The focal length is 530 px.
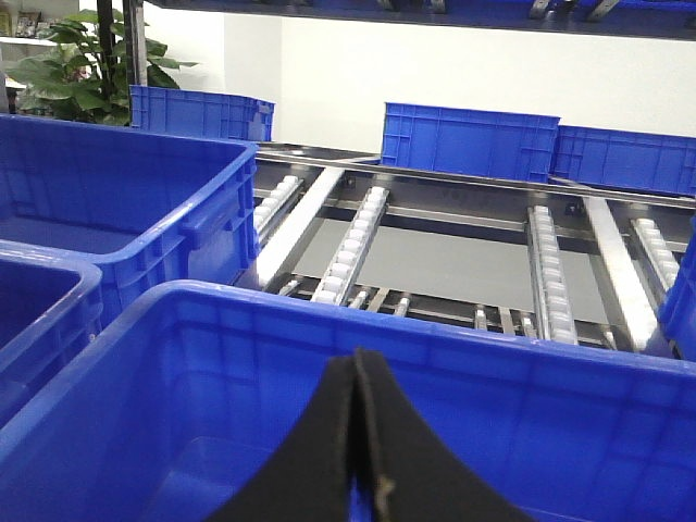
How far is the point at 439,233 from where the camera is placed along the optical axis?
1.05 m

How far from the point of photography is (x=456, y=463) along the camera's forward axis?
0.242ft

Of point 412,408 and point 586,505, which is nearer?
point 412,408

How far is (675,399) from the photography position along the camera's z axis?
1.176ft

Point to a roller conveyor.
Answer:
(457, 250)

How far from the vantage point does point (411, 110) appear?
1402mm

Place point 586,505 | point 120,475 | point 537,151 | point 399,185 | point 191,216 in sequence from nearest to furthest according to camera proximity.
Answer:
point 120,475, point 586,505, point 191,216, point 399,185, point 537,151

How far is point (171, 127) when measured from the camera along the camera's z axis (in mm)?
1846

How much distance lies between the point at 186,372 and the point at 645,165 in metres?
1.62

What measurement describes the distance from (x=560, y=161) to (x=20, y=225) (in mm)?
1466

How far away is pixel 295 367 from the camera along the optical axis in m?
0.42

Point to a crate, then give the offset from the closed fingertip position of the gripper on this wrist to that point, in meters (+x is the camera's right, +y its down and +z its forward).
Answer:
(273, 381), offset (-0.060, 0.075, 0.318)

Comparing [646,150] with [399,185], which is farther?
[646,150]

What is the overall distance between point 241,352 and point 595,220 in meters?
0.73

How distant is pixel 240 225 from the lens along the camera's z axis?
0.70 meters

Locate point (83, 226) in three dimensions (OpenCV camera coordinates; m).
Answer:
(-0.398, -0.033, 0.823)

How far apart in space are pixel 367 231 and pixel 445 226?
8.48 inches

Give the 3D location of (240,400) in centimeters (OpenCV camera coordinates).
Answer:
(-8.7, 12.9, 45.4)

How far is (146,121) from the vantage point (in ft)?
6.06
